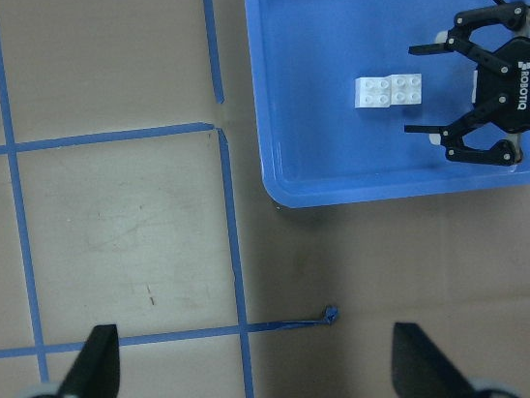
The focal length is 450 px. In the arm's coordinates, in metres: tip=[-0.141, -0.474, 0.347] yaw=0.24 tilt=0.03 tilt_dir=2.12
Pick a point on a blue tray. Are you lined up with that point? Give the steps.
Blue tray: pixel (335, 15)
Where the gripper would land: (237, 194)
Gap right in the picture ~ 0.111 m
Gap up in the picture ~ 0.199 m
Picture right, in the arm's axes = (cos(yaw), sin(yaw)) = (cos(0.24), sin(0.24)) = (0.971, 0.238)
Picture up, in the arm's axes = (-sin(yaw), cos(yaw)) = (-0.238, 0.971)
Move = gap right * picture right + gap up * picture up = 0.111 * (0.971, 0.238) + 0.199 * (-0.238, 0.971) = (0.060, 0.220) m
Goal = tip + move = (-0.141, -0.474) + (0.060, 0.220) = (-0.081, -0.254) m
Length of the move = sqrt(0.060**2 + 0.220**2) = 0.228 m
Lined up (within 0.02 m)? 0.228 >= 0.02, so no
